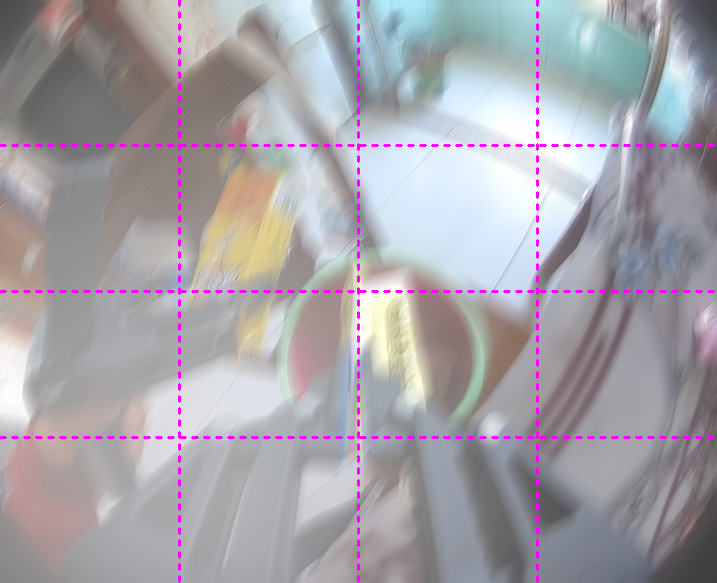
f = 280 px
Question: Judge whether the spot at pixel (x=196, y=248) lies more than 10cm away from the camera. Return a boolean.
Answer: True

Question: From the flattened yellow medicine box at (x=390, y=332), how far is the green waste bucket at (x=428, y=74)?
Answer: 170cm.

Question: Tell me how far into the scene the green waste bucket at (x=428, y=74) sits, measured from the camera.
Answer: 125cm.

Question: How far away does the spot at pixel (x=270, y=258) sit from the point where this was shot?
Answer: 18cm.

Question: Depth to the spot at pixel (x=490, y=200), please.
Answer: 105cm.

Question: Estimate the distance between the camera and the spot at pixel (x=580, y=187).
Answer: 94cm.

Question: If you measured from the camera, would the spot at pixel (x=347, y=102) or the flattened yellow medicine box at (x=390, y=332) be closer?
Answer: The flattened yellow medicine box at (x=390, y=332).

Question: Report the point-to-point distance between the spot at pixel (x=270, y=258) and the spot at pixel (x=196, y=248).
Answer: 21cm.

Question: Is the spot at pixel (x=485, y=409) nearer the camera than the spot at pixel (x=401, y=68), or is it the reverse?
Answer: The spot at pixel (x=485, y=409).

